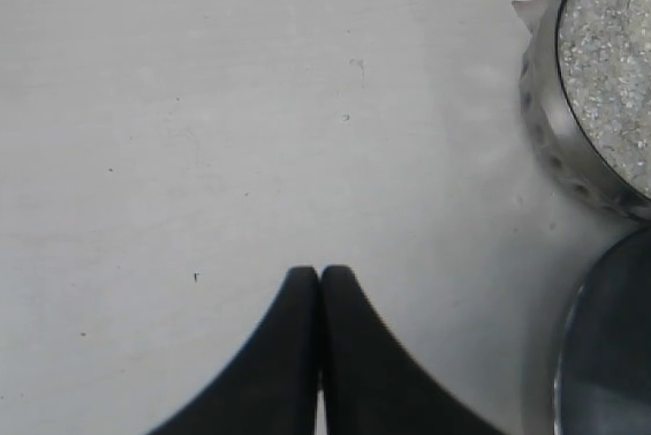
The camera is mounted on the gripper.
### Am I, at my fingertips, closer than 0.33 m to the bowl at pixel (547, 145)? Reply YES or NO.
YES

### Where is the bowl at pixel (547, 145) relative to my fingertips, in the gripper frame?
right 0.115 m, down 0.021 m and forward 0.167 m

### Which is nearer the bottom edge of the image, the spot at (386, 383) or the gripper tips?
the spot at (386, 383)

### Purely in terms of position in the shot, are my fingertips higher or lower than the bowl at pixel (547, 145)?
lower

